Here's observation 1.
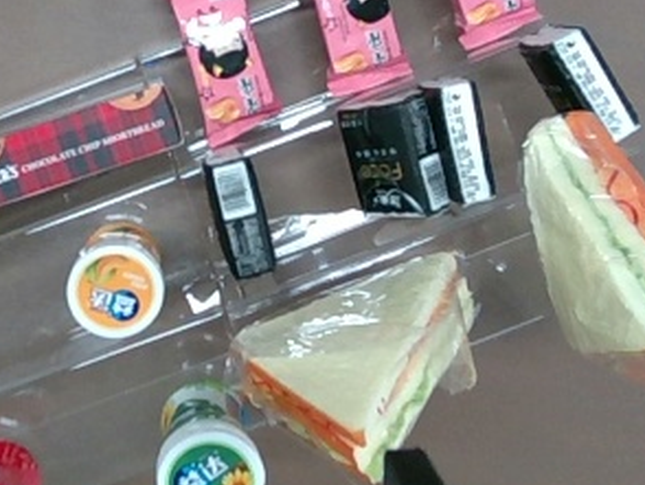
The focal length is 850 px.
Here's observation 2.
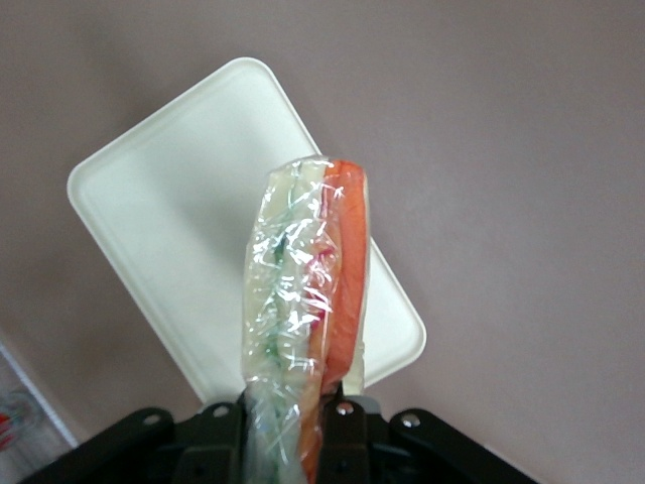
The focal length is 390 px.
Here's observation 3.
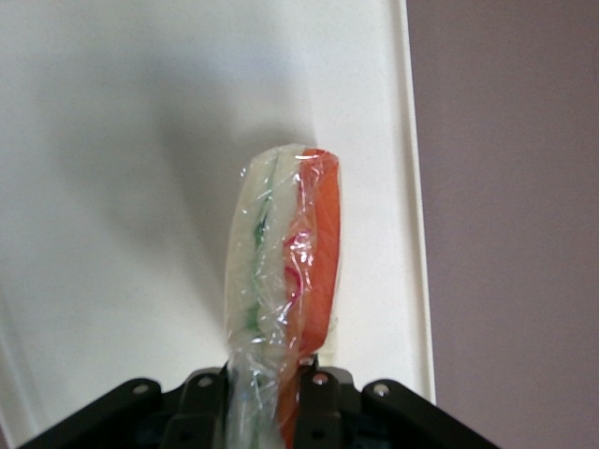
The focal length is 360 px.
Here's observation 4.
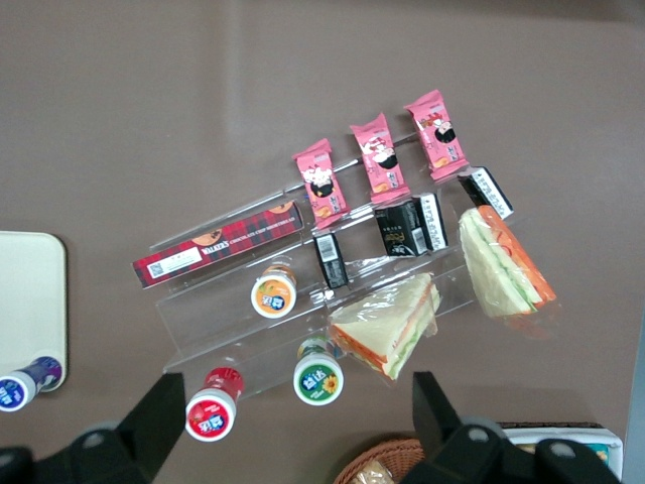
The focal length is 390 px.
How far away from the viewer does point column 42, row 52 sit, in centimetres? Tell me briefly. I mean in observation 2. Depth: 42.6 cm.
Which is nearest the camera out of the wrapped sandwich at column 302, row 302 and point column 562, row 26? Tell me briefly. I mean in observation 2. The wrapped sandwich at column 302, row 302 is in front.
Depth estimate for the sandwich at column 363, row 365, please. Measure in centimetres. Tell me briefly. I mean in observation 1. Around 44.1 cm.
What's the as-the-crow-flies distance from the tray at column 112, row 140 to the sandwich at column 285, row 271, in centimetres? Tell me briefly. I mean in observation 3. approx 13.0 cm
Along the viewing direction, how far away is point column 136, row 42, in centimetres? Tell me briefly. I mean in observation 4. It's about 60.4 cm away.
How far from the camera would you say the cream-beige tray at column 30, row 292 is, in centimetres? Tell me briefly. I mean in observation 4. It's roughly 63.4 cm from the lens.
